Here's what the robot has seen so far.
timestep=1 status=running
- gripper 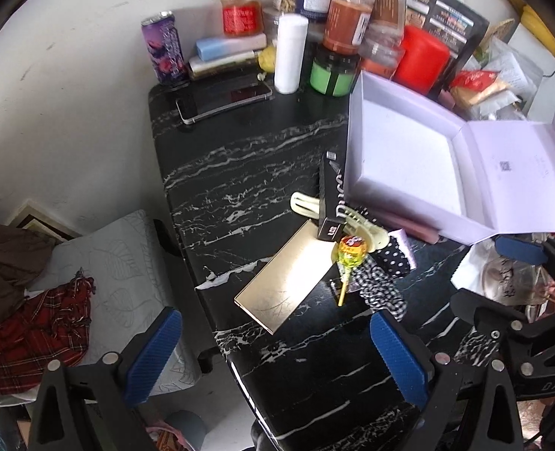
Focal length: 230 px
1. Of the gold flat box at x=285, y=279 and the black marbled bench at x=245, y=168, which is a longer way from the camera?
The black marbled bench is farther.
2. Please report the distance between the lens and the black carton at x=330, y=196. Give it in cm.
Looks like 20.6 centimetres.
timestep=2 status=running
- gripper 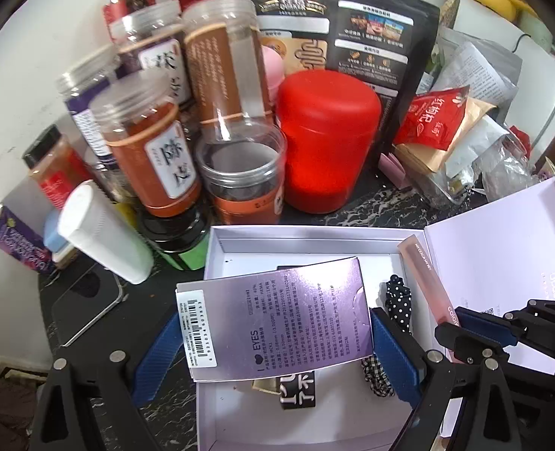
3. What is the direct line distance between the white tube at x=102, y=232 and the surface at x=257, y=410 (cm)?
About 22.0 centimetres, straight-line.
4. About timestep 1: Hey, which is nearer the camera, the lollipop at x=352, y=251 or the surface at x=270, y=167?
Going with the lollipop at x=352, y=251.
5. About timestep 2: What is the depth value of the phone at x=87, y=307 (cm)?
Looks like 21.1 centimetres.
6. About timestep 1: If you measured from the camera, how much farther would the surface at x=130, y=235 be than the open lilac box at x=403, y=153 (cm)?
Roughly 22.1 centimetres farther from the camera.
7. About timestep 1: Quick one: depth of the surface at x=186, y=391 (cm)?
Close to 73.7 centimetres.
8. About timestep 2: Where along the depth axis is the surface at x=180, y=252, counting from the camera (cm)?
20.4 centimetres from the camera.
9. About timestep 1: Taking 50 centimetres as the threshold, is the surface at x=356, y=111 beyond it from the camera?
no
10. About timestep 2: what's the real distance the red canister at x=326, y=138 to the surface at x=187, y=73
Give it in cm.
That's roughly 13.1 centimetres.
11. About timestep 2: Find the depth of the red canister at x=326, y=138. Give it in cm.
That's 18.6 centimetres.
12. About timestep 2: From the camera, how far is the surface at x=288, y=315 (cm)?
It's 9.5 centimetres away.
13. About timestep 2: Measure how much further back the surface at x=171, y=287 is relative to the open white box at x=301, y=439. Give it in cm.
Approximately 8.5 centimetres.
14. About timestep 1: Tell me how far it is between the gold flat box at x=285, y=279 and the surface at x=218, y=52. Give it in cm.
About 37.5 centimetres.
